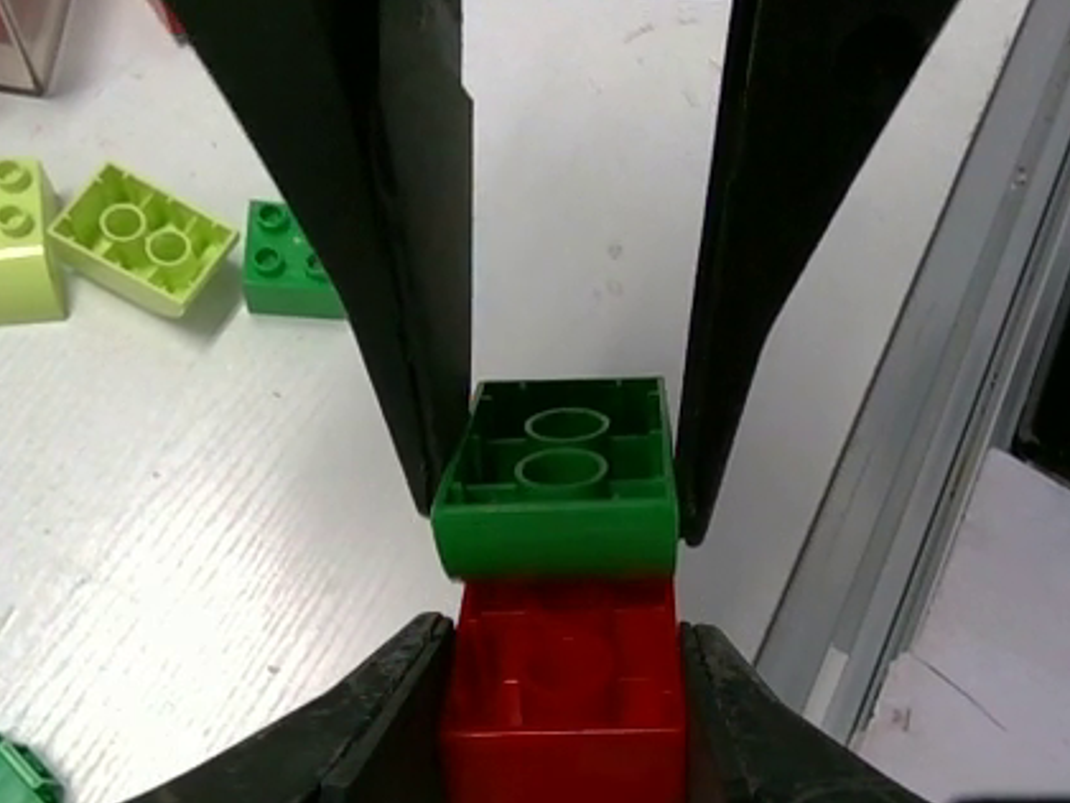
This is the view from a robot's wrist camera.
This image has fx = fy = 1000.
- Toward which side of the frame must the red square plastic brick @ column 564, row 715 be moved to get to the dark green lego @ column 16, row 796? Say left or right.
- left
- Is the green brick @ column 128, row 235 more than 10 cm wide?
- no
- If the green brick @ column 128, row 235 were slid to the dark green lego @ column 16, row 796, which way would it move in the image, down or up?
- down
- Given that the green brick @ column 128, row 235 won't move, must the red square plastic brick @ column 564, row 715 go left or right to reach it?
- left
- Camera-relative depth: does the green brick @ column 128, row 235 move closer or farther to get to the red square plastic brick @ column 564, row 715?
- closer
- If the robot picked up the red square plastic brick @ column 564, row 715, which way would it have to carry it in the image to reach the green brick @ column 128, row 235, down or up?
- up
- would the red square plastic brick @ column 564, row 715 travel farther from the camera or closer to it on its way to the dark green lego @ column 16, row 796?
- farther
